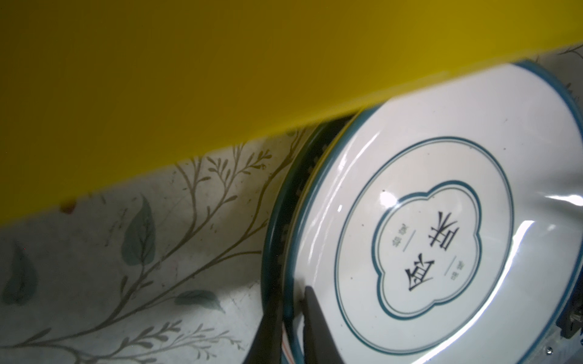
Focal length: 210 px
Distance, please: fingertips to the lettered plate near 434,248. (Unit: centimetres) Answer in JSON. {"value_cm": 9.2}
